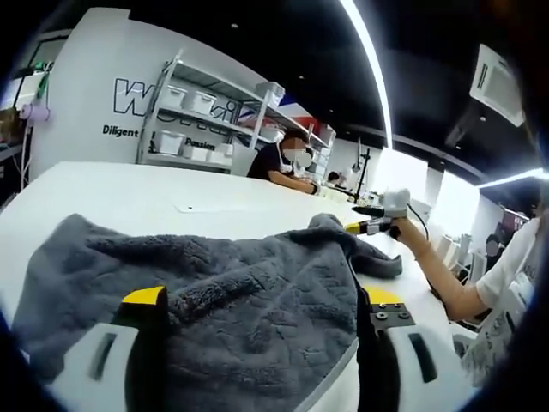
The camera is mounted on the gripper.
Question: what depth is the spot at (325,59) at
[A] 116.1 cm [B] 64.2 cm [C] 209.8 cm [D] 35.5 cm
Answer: C

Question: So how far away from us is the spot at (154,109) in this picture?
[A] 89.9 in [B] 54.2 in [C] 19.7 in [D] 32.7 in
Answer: B

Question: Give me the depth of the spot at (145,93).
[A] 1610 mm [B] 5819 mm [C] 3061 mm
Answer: A

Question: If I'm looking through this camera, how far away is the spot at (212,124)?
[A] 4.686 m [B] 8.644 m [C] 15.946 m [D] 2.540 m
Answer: D

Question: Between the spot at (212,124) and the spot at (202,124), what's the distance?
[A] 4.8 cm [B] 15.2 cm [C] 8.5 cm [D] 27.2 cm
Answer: B

